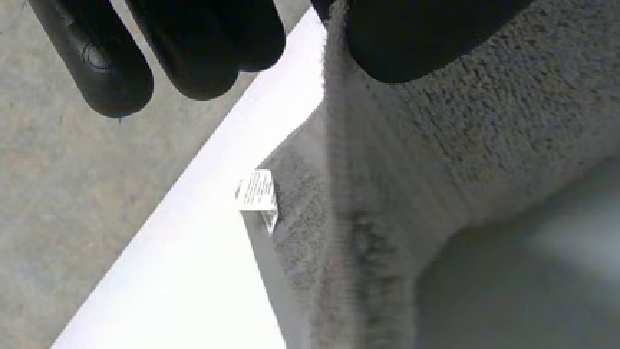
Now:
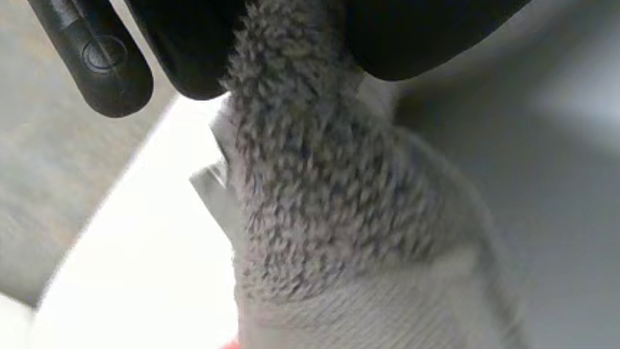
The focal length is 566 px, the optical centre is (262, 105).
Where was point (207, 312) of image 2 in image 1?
out of view
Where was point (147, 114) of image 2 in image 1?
[123, 228]
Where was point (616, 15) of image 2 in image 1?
[505, 241]
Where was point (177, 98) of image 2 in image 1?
[153, 214]
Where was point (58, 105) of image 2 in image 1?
[38, 219]
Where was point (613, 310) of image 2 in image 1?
out of view
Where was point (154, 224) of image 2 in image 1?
out of view
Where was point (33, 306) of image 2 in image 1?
out of view
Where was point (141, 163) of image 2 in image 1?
[114, 278]
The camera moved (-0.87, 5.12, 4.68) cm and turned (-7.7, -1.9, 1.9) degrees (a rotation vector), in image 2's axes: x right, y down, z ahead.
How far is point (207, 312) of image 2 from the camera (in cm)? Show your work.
In image 1: out of view, so can't triangulate
Estimated depth ≈ 29.1 cm
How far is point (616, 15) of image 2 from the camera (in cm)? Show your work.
In image 1: (505, 241)
Lens distortion: small
Corrected for the turn = (505, 241) rotated by (7.7, 1.9, -1.9) degrees = (525, 156)
Parallax in y = 156 - 15 = 141 px
Pixels from centre = 156 - 105 = 51 px
Depth = (focal length × move down - pixels from centre × move ahead) / parallax = (566 × 5.12 - 51 × 4.68) / 141 = (2897.92 - 238.68) / 141 = 2659.24 / 141 = 18.9 cm
